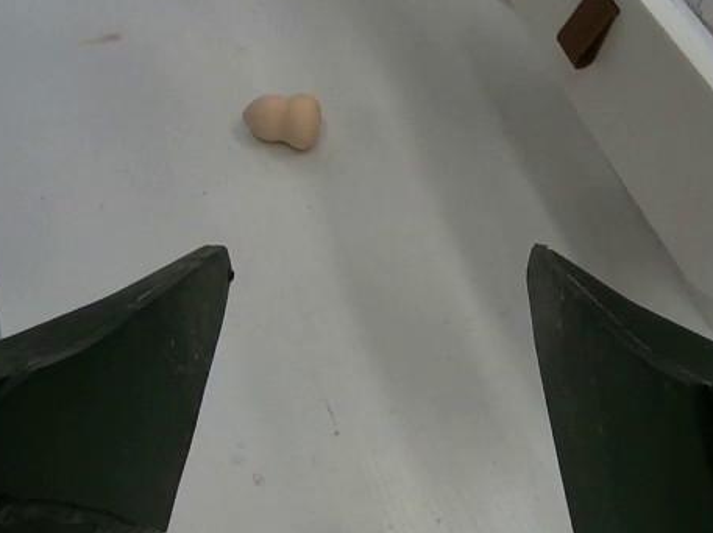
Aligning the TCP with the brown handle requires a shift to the right.
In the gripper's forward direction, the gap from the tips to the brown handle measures 6 inches.
